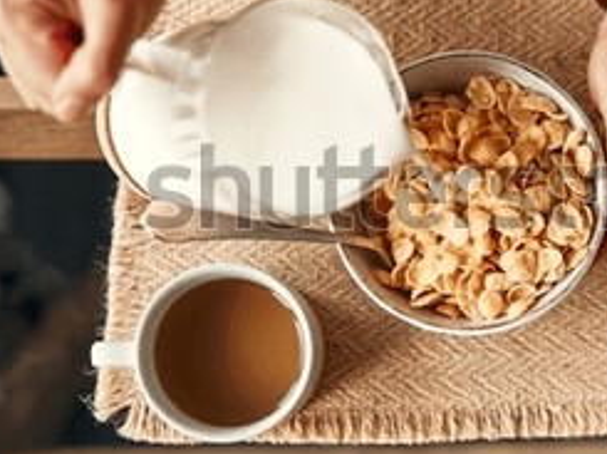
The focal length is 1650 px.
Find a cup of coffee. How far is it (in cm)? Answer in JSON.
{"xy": [221, 353], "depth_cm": 96.6}
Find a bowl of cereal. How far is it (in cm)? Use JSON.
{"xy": [484, 199], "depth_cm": 93.2}
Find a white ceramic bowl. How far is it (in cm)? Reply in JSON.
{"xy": [457, 83], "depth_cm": 96.9}
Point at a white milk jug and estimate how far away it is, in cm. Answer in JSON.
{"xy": [261, 112], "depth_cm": 82.6}
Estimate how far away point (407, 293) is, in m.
0.950
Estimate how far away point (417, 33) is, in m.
1.015
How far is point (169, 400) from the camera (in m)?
0.950
